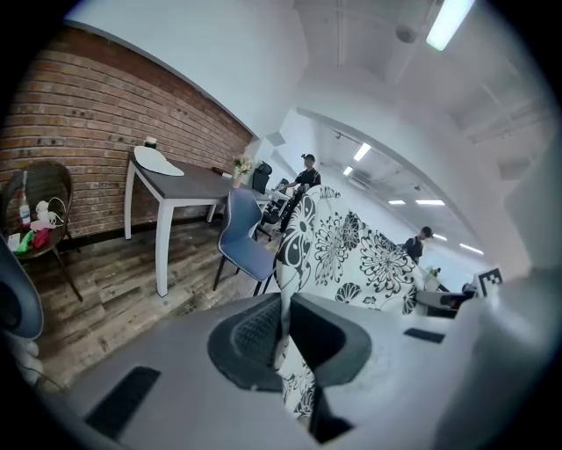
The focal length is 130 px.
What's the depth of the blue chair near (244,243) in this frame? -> 104 cm.
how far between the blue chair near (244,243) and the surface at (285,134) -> 172 cm.
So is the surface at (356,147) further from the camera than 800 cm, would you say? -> No.
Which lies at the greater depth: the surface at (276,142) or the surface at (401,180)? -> The surface at (401,180).
